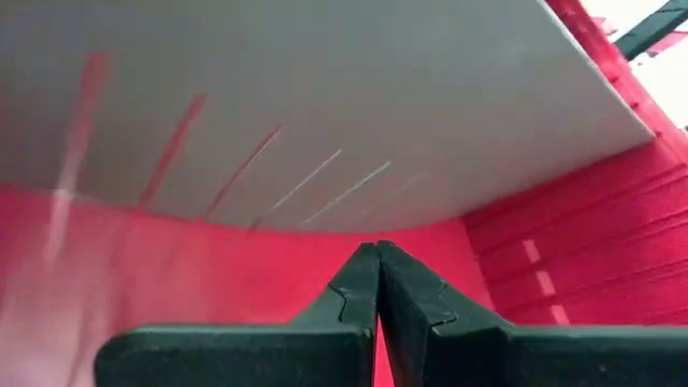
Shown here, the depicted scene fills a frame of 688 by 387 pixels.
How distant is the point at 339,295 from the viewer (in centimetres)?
6.8

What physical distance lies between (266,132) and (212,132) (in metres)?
0.023

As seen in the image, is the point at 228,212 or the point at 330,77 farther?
the point at 228,212

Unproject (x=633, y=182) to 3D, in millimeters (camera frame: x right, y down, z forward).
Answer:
(221, -9, 263)

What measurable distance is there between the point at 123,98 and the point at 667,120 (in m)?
0.336

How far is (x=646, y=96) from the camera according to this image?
25.3 centimetres

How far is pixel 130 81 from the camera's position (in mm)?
122

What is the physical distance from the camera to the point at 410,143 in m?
0.194

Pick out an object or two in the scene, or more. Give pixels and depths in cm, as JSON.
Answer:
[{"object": "divider", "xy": [321, 96], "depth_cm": 14.8}]

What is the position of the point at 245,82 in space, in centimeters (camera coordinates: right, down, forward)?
(-3.8, -4.2, 13.3)

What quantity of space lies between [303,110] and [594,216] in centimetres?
26.2

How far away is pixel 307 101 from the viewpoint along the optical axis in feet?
0.486

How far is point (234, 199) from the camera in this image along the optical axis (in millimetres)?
204

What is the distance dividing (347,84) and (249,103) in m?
0.041

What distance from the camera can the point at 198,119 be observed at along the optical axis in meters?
0.144

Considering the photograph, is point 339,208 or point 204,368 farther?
point 339,208

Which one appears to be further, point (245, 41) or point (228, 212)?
point (228, 212)

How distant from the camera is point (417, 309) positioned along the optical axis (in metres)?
0.064
